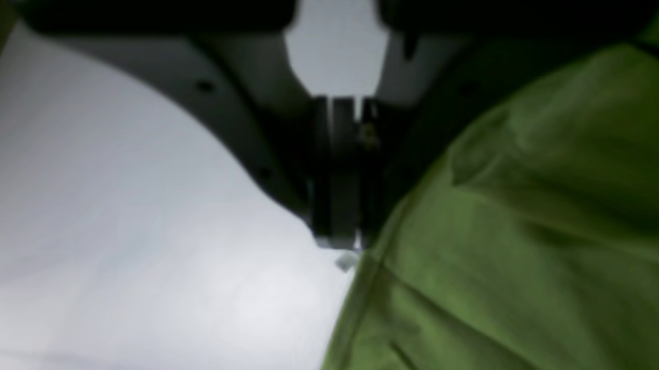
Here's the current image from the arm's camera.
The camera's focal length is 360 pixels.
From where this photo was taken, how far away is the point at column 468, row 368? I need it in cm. Around 13.3 cm
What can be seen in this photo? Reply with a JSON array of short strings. ["black gripper fingers", "green cloth", "pale grey-white surface"]
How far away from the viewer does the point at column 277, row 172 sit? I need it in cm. Around 8.3 cm
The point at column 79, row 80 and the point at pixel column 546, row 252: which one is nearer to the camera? The point at pixel column 546, row 252
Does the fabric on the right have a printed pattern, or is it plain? It looks plain, with only creases and folds showing.
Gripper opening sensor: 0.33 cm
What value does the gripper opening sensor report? The gripper opening sensor reports 0.33 cm.
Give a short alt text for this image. Black gripper at the edge of green cloth
